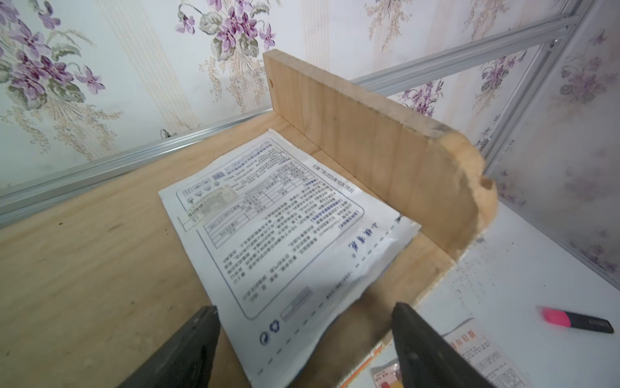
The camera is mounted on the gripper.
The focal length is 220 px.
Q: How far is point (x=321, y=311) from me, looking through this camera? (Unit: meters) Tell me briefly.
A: The depth of point (x=321, y=311) is 0.099 meters.
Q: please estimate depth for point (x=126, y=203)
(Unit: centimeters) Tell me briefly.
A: In this image, the depth of point (x=126, y=203) is roughly 15.7 centimeters.
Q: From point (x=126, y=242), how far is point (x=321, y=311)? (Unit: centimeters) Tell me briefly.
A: The straight-line distance between point (x=126, y=242) and point (x=321, y=311) is 12.7 centimeters.
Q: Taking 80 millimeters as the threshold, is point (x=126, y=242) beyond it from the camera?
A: Yep.
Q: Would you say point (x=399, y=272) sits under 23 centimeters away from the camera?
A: Yep.
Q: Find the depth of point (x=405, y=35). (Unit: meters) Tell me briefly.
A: The range from the camera to point (x=405, y=35) is 0.362 meters.
